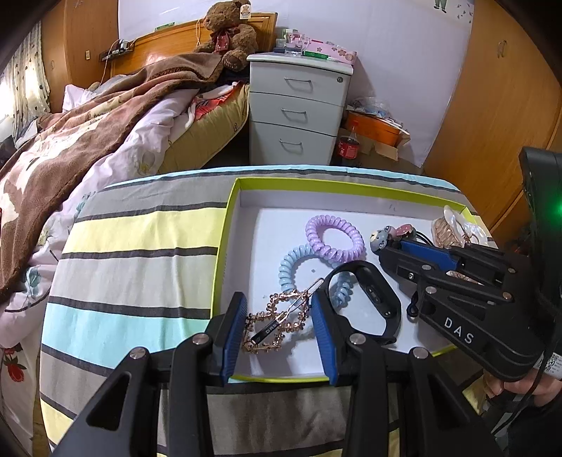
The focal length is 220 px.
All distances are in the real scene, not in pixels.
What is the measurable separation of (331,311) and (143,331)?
12.8 cm

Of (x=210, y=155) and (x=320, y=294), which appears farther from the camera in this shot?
(x=210, y=155)

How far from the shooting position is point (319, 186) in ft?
0.608

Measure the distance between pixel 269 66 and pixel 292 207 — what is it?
759 mm

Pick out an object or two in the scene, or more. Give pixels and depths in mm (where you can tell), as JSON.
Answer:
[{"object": "black wristband", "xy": [372, 299], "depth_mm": 142}, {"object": "rose-gold beaded hair clip", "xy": [277, 323], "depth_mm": 128}, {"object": "purple coil hair tie", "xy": [334, 239]}, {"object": "striped cloth", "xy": [140, 253], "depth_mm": 161}, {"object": "blue coil hair tie", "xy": [299, 264]}, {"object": "teddy bear", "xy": [228, 31]}]

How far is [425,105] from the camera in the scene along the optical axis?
85.0cm

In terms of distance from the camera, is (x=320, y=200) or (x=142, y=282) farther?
(x=320, y=200)

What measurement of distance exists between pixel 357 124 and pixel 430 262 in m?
1.032

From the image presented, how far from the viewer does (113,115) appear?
49.1 centimetres

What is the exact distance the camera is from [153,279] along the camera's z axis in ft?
0.488

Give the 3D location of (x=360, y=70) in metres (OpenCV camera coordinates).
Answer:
(0.455, -0.938, 0.839)

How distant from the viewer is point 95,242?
0.532 ft

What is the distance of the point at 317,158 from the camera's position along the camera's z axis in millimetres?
910

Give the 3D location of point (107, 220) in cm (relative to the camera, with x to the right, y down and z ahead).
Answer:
(-18.4, -2.3, 17.9)

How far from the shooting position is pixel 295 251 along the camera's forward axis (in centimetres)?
16.6

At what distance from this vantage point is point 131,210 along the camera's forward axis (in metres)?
0.190

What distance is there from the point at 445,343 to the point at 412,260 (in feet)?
0.285

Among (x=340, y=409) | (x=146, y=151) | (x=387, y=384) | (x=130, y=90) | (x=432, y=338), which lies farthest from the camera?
(x=130, y=90)
